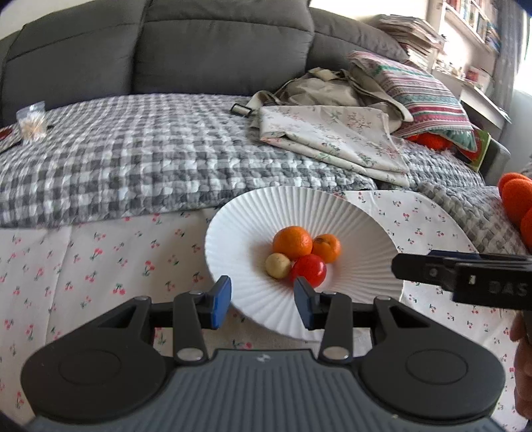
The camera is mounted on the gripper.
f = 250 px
Please tell me the depth of the white ribbed plate as seen from the camera. Measure in mm.
Looks like 274 mm.
gripper aperture needed for the tan round fruit near column 278, row 263? Measure in mm.
roughly 27 mm
which one closer to camera, the cherry-print cloth or the grey checked blanket near column 120, row 156?
The cherry-print cloth is nearer.
Say how far the tan round fruit near column 278, row 263 is from the cherry-print cloth near column 60, row 278. Measure in mm.
252 mm
